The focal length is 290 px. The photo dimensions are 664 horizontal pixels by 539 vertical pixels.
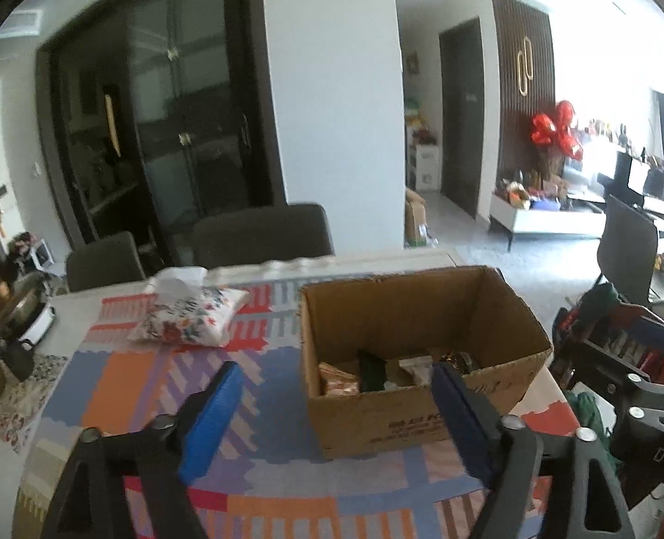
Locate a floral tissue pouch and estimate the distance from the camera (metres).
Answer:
(188, 318), 0.434 metres

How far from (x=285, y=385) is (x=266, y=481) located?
0.145 m

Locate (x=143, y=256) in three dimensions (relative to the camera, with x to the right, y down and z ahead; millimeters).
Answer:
(-1595, -137, 2031)

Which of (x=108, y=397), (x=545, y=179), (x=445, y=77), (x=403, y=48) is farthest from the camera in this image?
(x=403, y=48)

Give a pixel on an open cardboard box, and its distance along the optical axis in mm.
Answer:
(415,419), 226 mm

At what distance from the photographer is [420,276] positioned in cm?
31.8

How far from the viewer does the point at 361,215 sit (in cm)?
146.1

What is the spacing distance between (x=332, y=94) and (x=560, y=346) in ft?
4.189

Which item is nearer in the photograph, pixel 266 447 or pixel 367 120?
pixel 266 447

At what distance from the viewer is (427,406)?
0.213m

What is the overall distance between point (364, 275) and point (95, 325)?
2.217 feet

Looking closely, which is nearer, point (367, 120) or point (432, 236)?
point (367, 120)

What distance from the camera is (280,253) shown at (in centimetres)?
70.5

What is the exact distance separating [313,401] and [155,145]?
161.8 cm

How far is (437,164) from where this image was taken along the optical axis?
3266mm

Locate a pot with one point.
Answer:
(21, 308)

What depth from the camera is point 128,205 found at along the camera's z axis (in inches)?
80.70

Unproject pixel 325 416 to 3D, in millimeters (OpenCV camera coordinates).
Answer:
(-6, 117, 206)

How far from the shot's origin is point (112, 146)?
2.284 metres

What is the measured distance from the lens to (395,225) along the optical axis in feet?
4.947
